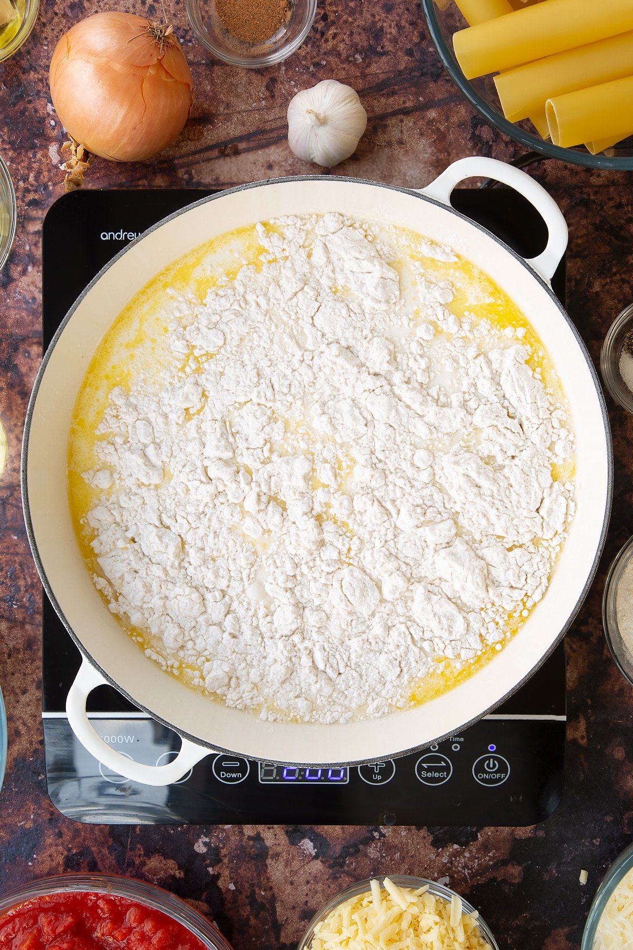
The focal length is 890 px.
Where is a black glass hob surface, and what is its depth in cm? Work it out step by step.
Location: (270, 791)
Endpoints: (99, 193), (361, 820)
Size in the image = √((361 − 99)² + (820 − 193)²) = 680 px
Physical size ≈ 38.1 cm
Depth = focal length × physical size ÷ size in the image = 890 × 38.1 ÷ 680 = 49.9 cm
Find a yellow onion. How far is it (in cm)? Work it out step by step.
Location: (122, 85)
Endpoints: (84, 20), (157, 151)
Size in the image = √((157 − 84)² + (151 − 20)²) = 150 px
Physical size ≈ 7.9 cm
Depth = focal length × physical size ÷ size in the image = 890 × 7.9 ÷ 150 = 46.9 cm
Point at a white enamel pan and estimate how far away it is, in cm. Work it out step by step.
Location: (69, 561)
Endpoints: (93, 751), (534, 181)
Size in the image = √((534 − 93)² + (751 − 181)²) = 721 px
Physical size ≈ 38.7 cm
Depth = focal length × physical size ÷ size in the image = 890 × 38.7 ÷ 721 = 47.8 cm
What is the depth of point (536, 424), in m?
0.483
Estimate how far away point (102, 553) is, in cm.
48.9
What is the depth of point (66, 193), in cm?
49.8
